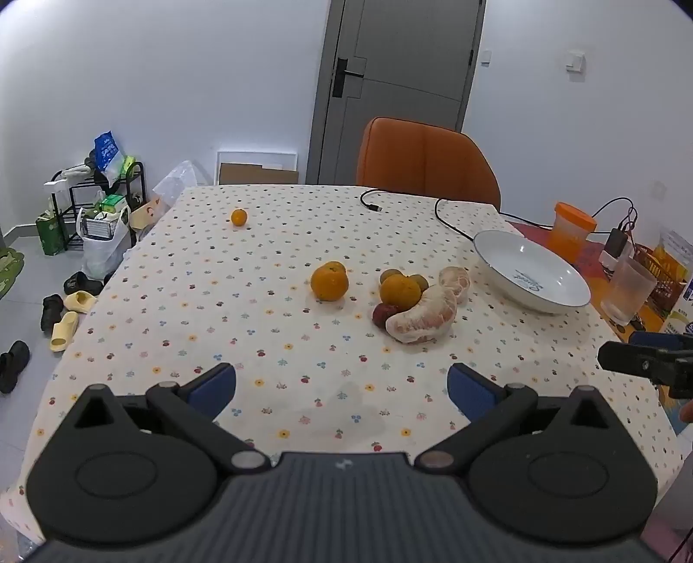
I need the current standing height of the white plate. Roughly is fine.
4 cm
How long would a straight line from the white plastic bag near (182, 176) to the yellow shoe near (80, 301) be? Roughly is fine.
81 cm
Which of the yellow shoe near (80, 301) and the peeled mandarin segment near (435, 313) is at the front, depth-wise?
the peeled mandarin segment
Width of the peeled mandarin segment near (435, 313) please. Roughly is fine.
4 cm
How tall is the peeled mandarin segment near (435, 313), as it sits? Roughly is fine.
3 cm
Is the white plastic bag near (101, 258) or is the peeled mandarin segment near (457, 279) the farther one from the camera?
the white plastic bag
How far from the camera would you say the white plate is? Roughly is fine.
45 cm
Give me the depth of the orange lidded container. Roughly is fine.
50 cm
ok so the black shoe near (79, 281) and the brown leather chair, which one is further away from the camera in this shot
the black shoe
